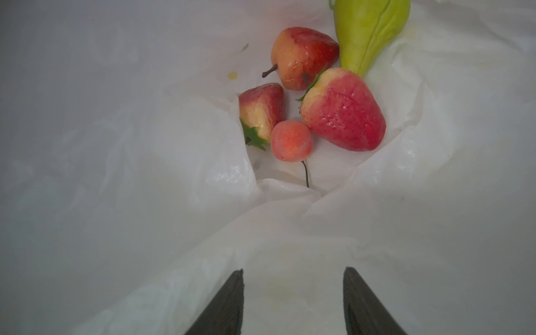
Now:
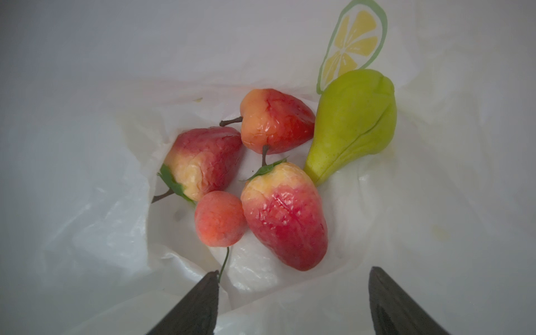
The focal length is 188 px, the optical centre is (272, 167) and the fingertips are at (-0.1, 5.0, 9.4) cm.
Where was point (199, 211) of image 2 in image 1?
[276, 135]
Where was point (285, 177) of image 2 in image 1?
[332, 74]
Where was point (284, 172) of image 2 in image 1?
[329, 72]
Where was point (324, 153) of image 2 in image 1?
[354, 49]
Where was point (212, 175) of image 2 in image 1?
[273, 112]
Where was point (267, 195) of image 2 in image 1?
[323, 93]
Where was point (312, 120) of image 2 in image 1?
[332, 41]
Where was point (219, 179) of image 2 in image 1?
[278, 116]
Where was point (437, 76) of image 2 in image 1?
out of view
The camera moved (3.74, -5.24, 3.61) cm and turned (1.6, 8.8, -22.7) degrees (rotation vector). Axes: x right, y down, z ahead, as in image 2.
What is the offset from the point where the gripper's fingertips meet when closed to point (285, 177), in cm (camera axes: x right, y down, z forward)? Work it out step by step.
In image 1: (332, 74)
Lens distortion: small, but non-square pixels can throw off triangulation
Depth by eye ≈ 13.4 cm
Right of the camera = (x - centre x) * depth / focal length = (285 - 272) * 13.4 / 188 = 0.9 cm
Down from the camera = (y - centre y) * depth / focal length = (177 - 167) * 13.4 / 188 = 0.7 cm
From the fingertips = (right, down, depth) - fingertips = (0.9, 0.7, 13.4) - (-0.1, 5.0, 9.4) = (1.0, -4.3, 4.0) cm
Is that point where the fingertips would close? no
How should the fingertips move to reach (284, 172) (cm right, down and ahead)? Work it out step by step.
In image 1: (329, 72)
Lens distortion: small, but non-square pixels can throw off triangulation
Depth by eye ≈ 13.6 cm
Right of the camera = (x - centre x) * depth / focal length = (284 - 272) * 13.6 / 188 = 0.9 cm
Down from the camera = (y - centre y) * depth / focal length = (172 - 167) * 13.6 / 188 = 0.4 cm
From the fingertips = (right, down, depth) - fingertips = (0.9, 0.4, 13.6) - (-0.1, 5.0, 9.4) = (1.0, -4.6, 4.2) cm
Is that point where the fingertips would close? no
